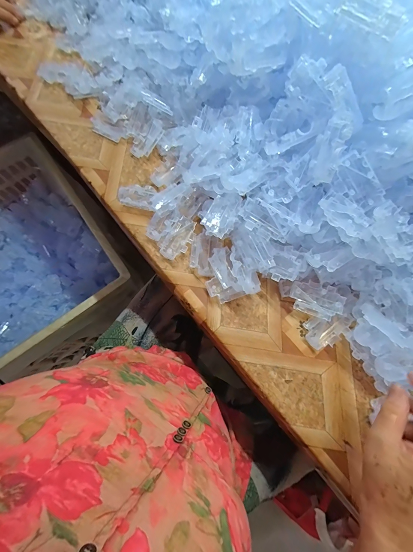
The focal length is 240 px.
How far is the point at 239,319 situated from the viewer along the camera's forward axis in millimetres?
340

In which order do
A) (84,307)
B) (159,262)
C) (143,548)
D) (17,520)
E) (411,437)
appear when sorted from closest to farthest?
(17,520), (143,548), (411,437), (159,262), (84,307)

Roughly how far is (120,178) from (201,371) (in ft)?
1.392

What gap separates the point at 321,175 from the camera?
272mm

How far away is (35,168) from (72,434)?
936mm

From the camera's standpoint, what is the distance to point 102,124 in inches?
16.49

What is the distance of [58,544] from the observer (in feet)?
0.474

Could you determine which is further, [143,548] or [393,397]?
[393,397]

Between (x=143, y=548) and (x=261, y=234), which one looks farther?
(x=261, y=234)

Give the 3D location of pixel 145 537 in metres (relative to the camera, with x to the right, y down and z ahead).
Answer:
(-0.045, 0.194, 0.179)

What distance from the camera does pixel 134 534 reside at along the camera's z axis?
17.5 cm

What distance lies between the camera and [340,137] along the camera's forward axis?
0.822 feet

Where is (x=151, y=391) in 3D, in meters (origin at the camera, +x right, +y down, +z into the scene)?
(-0.069, 0.145, 0.302)

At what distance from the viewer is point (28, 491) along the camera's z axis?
6.41 inches

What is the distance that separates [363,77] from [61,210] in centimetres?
88.1

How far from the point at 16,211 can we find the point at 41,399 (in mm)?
890

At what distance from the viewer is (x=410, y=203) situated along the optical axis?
0.931 ft

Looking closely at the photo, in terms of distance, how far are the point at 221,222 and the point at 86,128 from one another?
31.6 centimetres

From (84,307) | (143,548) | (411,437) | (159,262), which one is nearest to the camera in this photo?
(143,548)

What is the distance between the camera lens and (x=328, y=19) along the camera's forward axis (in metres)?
0.263

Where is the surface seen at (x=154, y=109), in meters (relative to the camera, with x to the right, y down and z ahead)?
(-0.088, -0.278, 0.404)

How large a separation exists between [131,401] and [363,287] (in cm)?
31.7

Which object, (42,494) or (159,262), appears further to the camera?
(159,262)
